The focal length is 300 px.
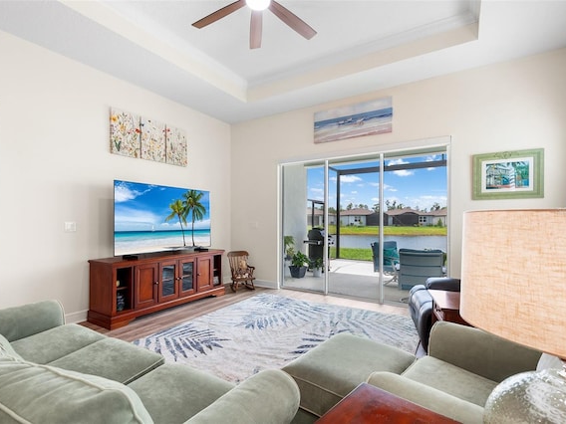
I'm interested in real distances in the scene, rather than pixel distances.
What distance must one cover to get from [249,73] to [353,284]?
358 centimetres

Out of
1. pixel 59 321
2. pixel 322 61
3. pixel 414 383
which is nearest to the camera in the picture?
pixel 414 383

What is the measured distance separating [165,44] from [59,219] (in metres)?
2.32

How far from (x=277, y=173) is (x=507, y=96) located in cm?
320

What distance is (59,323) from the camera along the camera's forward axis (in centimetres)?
193

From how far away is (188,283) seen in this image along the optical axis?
160 inches

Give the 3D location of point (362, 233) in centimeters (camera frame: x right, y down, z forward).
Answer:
(119, 32, 456)

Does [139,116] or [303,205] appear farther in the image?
[303,205]

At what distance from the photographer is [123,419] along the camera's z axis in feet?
1.98

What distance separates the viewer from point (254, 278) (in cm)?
514

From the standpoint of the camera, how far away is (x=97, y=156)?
11.7 feet

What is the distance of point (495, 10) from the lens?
2.66 meters

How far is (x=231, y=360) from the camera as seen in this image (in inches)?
96.5

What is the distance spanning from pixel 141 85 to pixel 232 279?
317cm

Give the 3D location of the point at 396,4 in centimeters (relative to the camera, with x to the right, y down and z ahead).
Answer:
(111, -204, 298)

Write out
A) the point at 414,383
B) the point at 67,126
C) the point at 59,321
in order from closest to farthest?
the point at 414,383 → the point at 59,321 → the point at 67,126

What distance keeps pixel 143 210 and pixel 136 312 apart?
1225 mm

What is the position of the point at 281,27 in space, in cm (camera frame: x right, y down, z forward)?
(-2, -202, 327)

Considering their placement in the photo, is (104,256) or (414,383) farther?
(104,256)

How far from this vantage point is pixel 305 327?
10.6 feet

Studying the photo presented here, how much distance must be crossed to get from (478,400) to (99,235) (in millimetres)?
3891

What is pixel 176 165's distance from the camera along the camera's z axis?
4.55m

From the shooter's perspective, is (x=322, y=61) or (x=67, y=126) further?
(x=322, y=61)
